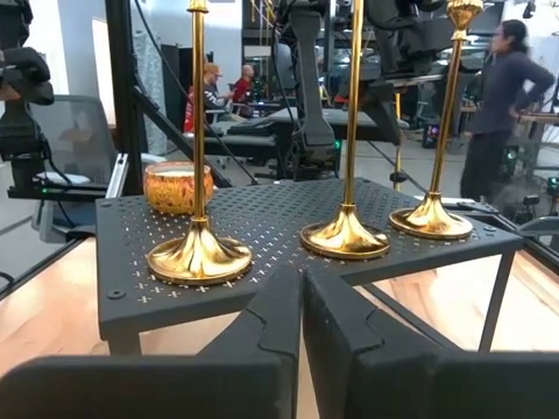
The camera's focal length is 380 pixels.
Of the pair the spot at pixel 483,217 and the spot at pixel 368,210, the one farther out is the spot at pixel 483,217.
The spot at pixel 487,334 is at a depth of 35 centimeters.
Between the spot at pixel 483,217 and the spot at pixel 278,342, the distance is 80 centimeters.
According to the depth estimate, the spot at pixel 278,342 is 6 centimeters from the camera.
